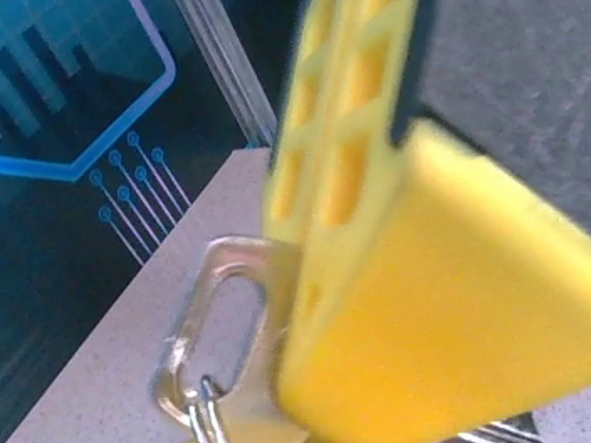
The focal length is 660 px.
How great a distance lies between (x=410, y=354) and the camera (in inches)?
2.60

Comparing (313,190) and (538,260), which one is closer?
(538,260)

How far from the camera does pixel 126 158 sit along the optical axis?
0.78 metres

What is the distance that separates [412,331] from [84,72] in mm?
727

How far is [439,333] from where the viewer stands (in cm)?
6.4

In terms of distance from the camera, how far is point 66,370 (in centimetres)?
69.4

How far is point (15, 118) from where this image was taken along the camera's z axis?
0.66 m

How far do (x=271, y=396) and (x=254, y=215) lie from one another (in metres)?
0.71

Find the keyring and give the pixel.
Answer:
(209,326)

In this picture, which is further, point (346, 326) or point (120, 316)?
point (120, 316)

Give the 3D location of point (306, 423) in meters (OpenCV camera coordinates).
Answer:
(0.001, 0.023, 0.075)

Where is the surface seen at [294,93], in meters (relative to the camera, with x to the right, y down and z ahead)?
(0.000, -0.019, 0.098)

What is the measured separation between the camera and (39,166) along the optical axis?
0.68 meters

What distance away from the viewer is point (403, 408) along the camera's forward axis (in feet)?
0.23

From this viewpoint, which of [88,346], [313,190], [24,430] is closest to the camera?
[313,190]

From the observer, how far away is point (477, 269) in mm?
59

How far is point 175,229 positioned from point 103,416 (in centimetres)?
27.8
